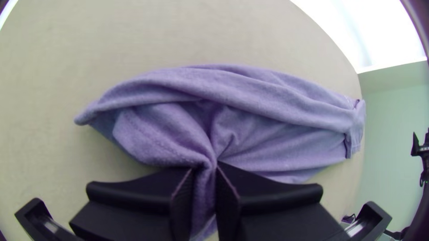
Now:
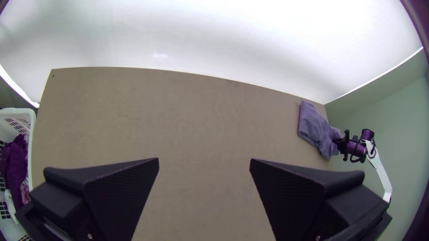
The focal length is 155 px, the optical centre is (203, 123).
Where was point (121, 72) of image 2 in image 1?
out of view
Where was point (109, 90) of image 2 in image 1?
out of view
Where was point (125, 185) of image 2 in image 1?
on the gripper
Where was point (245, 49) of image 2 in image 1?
out of view
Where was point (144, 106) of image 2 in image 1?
out of view
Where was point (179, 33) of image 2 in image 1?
out of view
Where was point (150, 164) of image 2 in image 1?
on the gripper
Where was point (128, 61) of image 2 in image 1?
out of view
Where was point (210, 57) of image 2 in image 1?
out of view
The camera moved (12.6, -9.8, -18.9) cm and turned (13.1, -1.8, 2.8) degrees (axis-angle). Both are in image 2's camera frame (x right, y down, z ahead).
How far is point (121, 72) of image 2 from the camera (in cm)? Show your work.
Match in image 1: out of view, so can't triangulate
Depth ≈ 35.7 cm
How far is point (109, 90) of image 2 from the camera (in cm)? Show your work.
Match in image 1: out of view, so can't triangulate
Depth ≈ 33.4 cm
